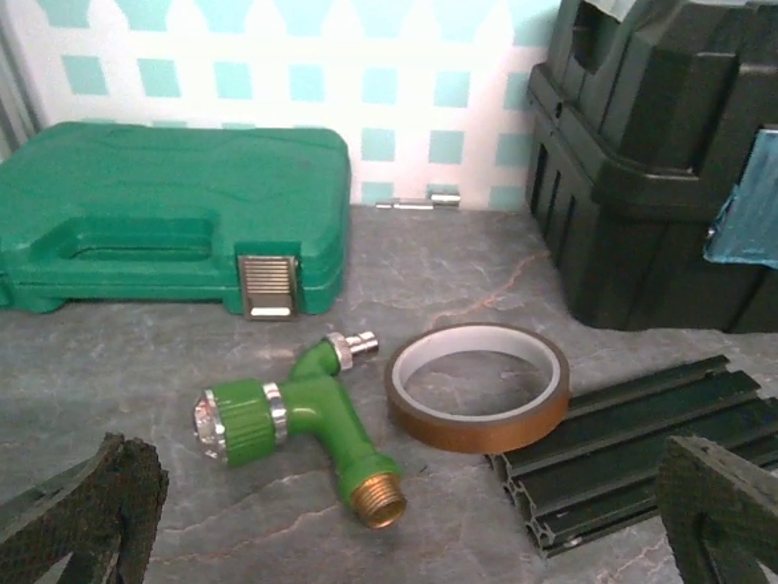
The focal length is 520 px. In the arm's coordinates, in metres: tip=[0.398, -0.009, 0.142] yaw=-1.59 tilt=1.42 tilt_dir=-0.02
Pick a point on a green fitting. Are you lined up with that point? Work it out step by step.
Green fitting: at (245, 417)
Spot straight below the gripper: below the image
Gap right in the image ≈ -0.073 m
Gap up in the image ≈ 0.101 m
Image right, in the arm's axes = (cos(yaw), sin(yaw)) = (cos(-1.59), sin(-1.59)) = (-0.019, -1.000)
Image up, in the arm's axes = (-sin(yaw), cos(yaw)) = (1.000, -0.019)
Move = gap right * image right + gap up * image up = -0.073 * (-0.019, -1.000) + 0.101 * (1.000, -0.019) = (0.102, 0.071) m
Goal = tip + move = (0.398, -0.009) + (0.102, 0.071) = (0.500, 0.062) m
Length of the move = sqrt(0.102^2 + 0.071^2) = 0.124 m
Lined up (within 0.02 m)? 0.124 >= 0.02, so no
